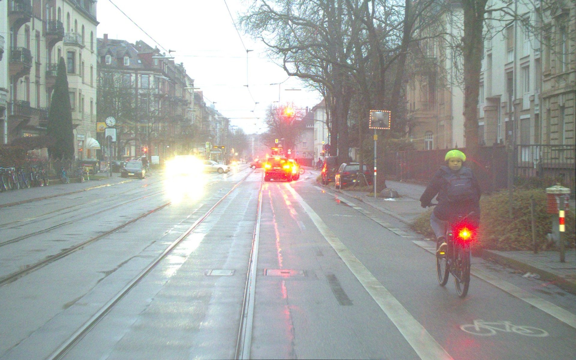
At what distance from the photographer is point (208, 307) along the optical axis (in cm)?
1079

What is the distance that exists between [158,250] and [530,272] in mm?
6085

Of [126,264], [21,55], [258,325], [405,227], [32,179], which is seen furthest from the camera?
[21,55]

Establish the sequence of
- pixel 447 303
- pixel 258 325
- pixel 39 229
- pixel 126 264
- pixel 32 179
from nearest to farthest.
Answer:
pixel 258 325
pixel 447 303
pixel 126 264
pixel 39 229
pixel 32 179

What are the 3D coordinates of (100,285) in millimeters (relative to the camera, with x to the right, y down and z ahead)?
(-2244, 1315, 12468)

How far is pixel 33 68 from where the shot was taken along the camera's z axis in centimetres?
7148

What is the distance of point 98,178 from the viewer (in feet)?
224

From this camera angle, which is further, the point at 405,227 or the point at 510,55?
the point at 510,55

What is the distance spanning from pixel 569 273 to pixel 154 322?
652 cm

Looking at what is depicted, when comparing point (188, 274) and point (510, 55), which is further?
point (510, 55)

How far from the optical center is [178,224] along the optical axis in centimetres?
2374

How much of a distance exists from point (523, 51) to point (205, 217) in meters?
39.9

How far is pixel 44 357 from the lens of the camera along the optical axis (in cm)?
804

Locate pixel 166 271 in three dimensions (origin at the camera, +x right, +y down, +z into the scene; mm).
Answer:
(-1616, 1281, 13954)

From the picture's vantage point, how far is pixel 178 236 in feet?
64.9

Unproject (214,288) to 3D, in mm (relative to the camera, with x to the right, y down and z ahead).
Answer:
(-854, 1332, 12255)

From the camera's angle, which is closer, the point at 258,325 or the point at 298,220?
the point at 258,325

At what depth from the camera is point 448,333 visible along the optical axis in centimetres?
935

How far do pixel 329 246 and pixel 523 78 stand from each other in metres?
44.4

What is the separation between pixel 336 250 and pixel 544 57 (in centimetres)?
4072

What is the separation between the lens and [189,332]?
911 cm

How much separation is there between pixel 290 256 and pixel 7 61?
178 ft

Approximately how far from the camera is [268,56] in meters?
62.2
